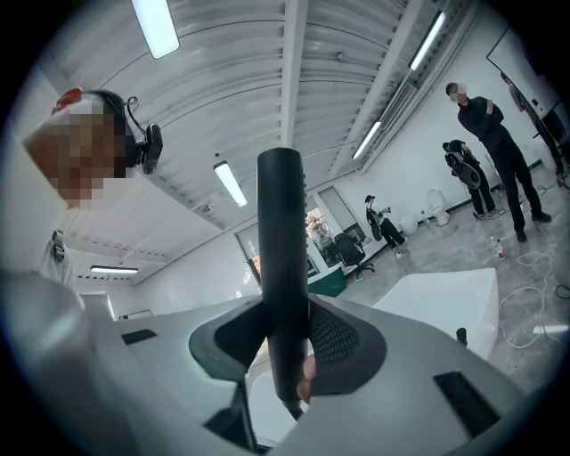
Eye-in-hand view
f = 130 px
Input: I'm wondering how far point 366,280 is from point 180,142. I need it in meters. Tell me briefly.
Output: I get 3.82 meters.
Input: I'm wondering how far point 227,122 is from point 220,154. I need it in meters. Tell me briefly.
Output: I get 0.48 meters.
Input: I'm wondering how far point 210,154 is from point 196,179. I need it in meters. Tell me briefly.
Output: I get 0.48 meters.
Input: the depth at point 180,142 (meters)? Tell me briefly.
Output: Maybe 1.13 meters.
Input: What's the camera depth reading for point 196,179 (meters)? Tell me briefly.
Output: It's 1.73 meters away.
